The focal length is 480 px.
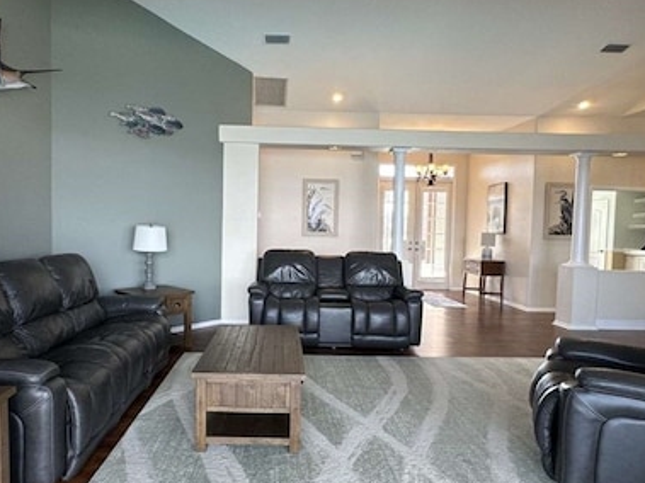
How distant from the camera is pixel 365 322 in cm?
479

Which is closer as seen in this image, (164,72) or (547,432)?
(547,432)

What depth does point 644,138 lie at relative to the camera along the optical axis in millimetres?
6371

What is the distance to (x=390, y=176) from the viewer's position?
1012 cm

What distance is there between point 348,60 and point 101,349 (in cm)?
443

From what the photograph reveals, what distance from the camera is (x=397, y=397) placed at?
353 centimetres

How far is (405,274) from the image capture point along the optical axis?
6348 millimetres

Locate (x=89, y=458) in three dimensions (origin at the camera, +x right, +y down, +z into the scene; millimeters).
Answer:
(-1226, 1137, 2409)

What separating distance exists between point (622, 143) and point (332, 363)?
4626mm

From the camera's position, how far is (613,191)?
799 cm

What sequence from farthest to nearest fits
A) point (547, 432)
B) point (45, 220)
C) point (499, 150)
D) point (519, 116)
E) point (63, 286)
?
point (519, 116), point (499, 150), point (45, 220), point (63, 286), point (547, 432)

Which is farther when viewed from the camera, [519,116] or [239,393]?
[519,116]

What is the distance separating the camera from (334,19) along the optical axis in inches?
195

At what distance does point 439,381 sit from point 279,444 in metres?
1.78

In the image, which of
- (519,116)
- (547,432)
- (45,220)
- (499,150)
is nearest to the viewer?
(547,432)

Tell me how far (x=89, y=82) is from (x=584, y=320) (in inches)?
254

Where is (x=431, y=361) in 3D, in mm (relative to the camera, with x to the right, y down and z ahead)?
(975, 1108, 4533)

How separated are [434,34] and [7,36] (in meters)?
4.06

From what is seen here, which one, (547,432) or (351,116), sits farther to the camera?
(351,116)

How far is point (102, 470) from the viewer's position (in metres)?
2.29

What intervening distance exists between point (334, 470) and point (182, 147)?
13.2 ft

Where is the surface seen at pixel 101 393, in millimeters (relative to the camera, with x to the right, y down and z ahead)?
(-1170, 802, 2432)

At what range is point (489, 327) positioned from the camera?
6.27 meters
